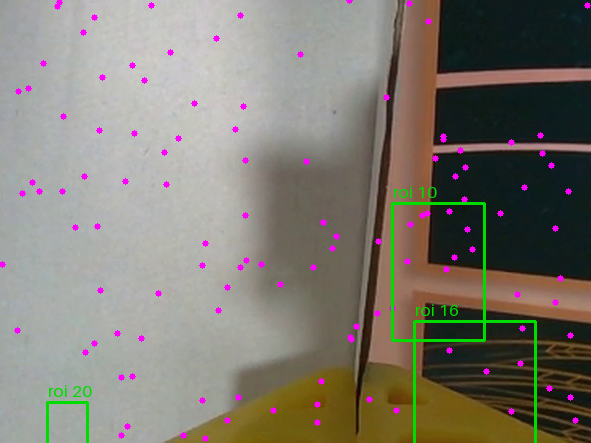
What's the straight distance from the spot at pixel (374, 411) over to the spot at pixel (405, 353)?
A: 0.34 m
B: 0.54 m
B
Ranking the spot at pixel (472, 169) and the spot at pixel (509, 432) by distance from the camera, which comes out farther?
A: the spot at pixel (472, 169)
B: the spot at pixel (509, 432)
A
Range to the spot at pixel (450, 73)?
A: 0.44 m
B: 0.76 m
A
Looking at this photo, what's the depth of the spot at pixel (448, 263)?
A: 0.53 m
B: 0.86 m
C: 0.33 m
A
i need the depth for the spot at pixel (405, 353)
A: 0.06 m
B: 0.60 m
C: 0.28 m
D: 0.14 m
B
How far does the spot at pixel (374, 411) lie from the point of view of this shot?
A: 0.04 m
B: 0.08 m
B
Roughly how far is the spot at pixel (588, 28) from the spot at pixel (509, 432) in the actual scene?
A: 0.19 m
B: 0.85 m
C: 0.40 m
C
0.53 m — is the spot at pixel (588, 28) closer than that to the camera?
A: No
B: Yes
B
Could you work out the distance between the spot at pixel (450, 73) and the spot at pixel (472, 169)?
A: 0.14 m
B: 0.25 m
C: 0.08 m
C
